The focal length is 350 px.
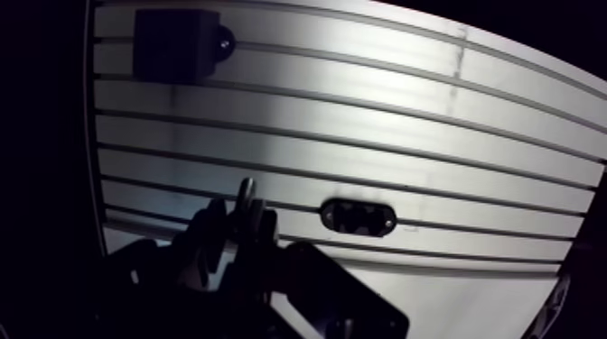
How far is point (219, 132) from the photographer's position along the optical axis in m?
0.42

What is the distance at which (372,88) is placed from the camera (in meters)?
0.39

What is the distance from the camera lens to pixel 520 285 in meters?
0.49

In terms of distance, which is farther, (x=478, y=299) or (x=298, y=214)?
(x=478, y=299)

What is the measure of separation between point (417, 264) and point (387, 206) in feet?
0.40

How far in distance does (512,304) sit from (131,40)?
0.74 metres

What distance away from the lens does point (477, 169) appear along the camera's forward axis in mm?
425

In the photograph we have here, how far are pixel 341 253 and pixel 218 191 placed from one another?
0.642 ft

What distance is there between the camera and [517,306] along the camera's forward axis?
514mm

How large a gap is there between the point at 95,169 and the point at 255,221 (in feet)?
1.36

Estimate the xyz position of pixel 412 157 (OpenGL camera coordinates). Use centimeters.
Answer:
(14.2, 2.7, -42.3)

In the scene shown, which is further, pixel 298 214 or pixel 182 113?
pixel 298 214

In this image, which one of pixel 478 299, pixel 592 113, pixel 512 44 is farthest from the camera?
pixel 478 299

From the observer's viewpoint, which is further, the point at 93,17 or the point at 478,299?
the point at 478,299

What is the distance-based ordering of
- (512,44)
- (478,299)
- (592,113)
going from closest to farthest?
1. (512,44)
2. (592,113)
3. (478,299)

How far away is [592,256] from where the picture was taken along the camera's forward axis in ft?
1.63

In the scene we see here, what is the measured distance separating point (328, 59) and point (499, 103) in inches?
9.02

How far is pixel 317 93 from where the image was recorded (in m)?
0.40

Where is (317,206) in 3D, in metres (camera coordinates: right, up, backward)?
(0.023, -0.036, -0.457)

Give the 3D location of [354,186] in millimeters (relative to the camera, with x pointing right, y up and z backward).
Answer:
(70, -9, -444)

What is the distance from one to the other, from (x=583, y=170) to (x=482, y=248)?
8.45 inches

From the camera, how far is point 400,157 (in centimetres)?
42.4

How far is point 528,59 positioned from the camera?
1.175 feet
